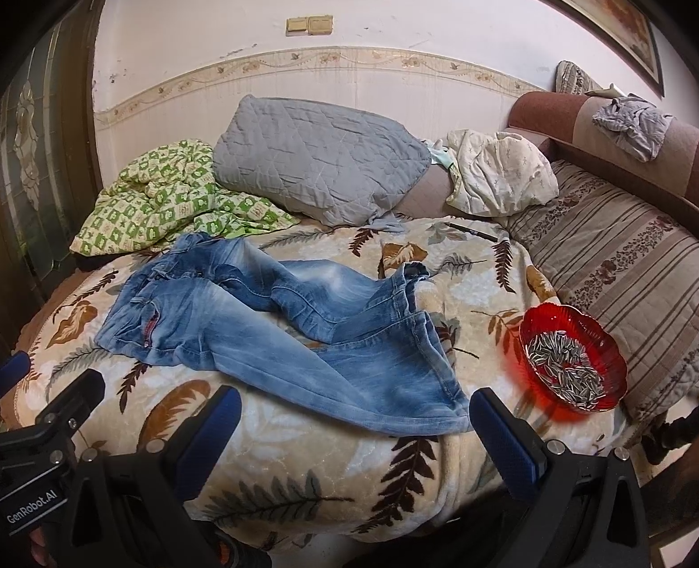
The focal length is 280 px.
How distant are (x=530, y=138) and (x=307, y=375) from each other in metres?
1.001

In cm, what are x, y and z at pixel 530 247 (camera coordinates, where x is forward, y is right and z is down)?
(58.9, 46.2, -10.2)

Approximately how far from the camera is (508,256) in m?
0.573

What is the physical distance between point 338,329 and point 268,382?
0.138 m

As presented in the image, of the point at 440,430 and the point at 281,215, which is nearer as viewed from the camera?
the point at 440,430

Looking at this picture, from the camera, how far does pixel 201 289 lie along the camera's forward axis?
0.382 m

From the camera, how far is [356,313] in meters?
0.397

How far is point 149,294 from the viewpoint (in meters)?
0.393

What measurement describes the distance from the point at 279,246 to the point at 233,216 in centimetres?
18.7

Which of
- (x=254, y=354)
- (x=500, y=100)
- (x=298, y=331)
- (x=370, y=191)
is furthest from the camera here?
(x=500, y=100)

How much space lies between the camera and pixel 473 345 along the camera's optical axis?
1.171 feet

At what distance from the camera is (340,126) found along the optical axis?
66.3 cm

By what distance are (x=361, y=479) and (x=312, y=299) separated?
24.8 cm

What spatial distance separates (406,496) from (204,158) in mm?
886

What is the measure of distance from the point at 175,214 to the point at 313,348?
51.7 cm

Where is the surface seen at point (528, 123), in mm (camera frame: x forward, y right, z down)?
(729, 659, -619)

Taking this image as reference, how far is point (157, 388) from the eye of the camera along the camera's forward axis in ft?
0.887

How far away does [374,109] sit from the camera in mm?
882

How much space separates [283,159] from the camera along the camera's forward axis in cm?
64.4

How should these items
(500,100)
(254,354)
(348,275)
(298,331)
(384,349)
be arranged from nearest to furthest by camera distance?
(254,354)
(384,349)
(298,331)
(348,275)
(500,100)

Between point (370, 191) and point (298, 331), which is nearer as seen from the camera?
point (298, 331)

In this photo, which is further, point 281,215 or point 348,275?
point 281,215

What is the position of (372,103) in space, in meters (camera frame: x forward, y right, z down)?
(0.868, 0.084, -0.684)
